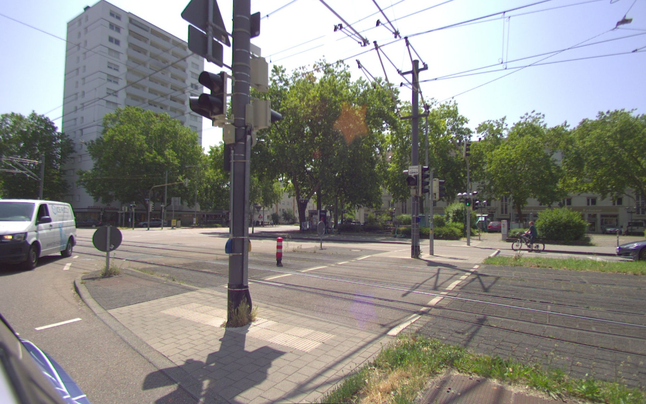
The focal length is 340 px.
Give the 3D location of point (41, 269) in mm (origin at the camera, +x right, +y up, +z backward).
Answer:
(-7977, -1930, -9675)

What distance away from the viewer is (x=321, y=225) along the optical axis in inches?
638

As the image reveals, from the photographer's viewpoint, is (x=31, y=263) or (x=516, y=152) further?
(x=516, y=152)

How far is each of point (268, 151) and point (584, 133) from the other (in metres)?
44.8

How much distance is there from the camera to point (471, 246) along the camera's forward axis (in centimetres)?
2228

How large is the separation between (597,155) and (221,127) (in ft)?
177

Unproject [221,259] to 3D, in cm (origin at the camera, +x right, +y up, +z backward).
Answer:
(-357, -208, -1236)

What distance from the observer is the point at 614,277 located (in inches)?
336

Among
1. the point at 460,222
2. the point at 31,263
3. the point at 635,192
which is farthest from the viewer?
the point at 635,192

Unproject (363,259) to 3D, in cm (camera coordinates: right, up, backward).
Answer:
(165, -208, -1217)

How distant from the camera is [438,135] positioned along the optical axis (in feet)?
189

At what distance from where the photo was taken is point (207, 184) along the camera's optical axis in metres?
65.7

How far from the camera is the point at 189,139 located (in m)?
64.6

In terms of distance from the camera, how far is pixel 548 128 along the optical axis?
48560 millimetres

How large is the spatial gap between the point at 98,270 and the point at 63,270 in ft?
3.30

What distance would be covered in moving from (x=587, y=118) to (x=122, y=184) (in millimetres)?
71901

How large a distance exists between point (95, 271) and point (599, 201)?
80081 mm

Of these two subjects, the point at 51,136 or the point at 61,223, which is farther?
the point at 51,136

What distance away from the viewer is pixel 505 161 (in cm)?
4767

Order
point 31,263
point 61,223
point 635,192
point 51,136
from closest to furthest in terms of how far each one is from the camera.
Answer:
point 31,263
point 61,223
point 635,192
point 51,136

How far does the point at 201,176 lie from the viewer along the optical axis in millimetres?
65008

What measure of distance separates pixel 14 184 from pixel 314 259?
74.7m

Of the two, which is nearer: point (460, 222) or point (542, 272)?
point (542, 272)
